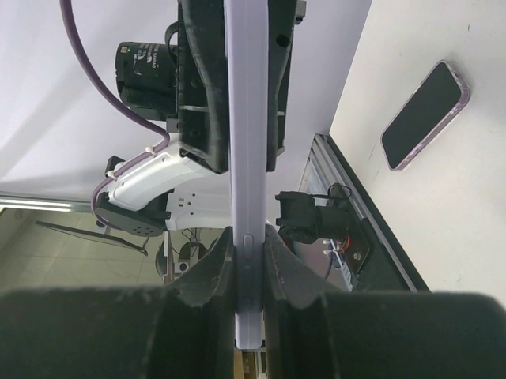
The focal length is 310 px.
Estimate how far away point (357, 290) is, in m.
0.530
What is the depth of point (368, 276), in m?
0.508
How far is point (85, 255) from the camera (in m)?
3.131
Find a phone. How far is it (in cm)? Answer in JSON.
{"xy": [443, 92], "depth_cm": 36.8}
